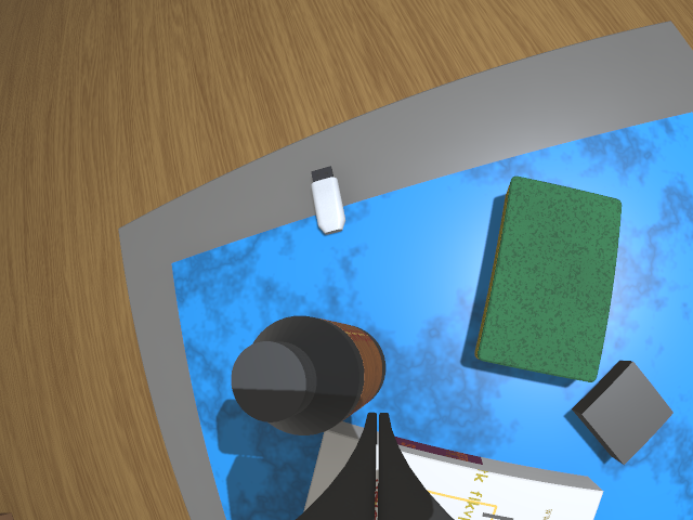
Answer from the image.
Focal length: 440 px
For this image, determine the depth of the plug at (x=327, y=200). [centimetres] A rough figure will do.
28
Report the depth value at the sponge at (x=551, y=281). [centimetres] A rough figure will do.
22
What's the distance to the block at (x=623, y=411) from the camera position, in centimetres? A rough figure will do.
20
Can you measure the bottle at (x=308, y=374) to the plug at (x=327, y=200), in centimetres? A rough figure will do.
15
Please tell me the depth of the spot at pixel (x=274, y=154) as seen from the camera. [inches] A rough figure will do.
12
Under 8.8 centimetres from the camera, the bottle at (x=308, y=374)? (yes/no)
No
